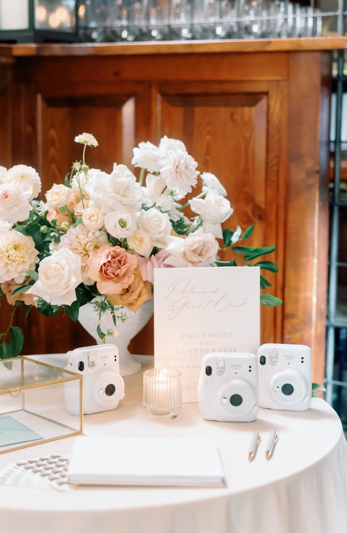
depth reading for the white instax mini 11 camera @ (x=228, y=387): 1.4 m
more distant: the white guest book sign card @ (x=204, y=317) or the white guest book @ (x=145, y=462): the white guest book sign card
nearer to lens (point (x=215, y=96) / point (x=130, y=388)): point (x=130, y=388)
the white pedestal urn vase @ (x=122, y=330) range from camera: 1.6 m
